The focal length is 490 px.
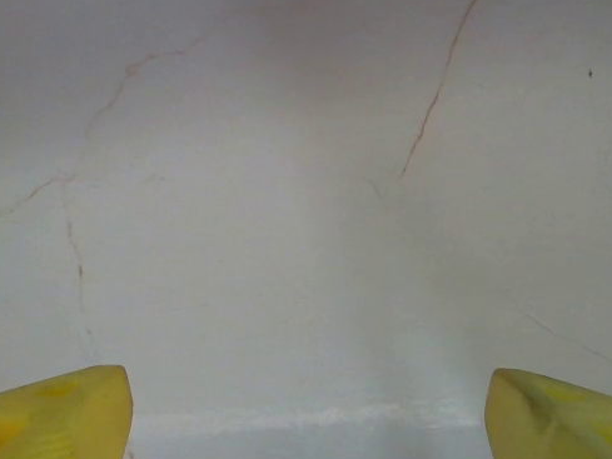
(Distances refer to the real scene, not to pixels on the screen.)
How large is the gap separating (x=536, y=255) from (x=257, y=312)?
9.4cm

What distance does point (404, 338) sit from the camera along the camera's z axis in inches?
6.49

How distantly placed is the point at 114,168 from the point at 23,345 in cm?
7.9

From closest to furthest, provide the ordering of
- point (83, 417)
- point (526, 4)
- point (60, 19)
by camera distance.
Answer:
1. point (83, 417)
2. point (526, 4)
3. point (60, 19)

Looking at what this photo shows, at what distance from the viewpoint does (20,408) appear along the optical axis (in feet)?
0.241

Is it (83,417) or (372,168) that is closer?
(83,417)

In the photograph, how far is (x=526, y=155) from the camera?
0.154m

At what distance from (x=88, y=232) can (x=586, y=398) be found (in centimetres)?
16.4

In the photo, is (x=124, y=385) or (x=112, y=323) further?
(x=112, y=323)

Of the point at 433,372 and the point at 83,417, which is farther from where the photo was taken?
the point at 433,372

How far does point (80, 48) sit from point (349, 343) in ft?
0.470

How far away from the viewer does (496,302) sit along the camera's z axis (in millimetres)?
159

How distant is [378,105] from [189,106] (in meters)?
0.066

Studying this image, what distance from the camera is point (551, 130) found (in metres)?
0.153

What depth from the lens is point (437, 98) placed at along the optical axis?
0.158 metres

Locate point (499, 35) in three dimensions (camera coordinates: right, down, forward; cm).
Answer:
(6.1, -6.1, 15.3)

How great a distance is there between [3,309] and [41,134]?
7.0 centimetres

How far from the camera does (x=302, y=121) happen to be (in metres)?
0.165

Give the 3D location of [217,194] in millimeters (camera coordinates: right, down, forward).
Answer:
(-31, -12, 172)

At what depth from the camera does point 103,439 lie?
0.084 metres

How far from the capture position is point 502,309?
0.159 metres

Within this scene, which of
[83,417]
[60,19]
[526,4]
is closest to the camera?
[83,417]

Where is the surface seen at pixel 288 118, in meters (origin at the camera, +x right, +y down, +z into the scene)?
(-0.006, -0.038, 0.166)
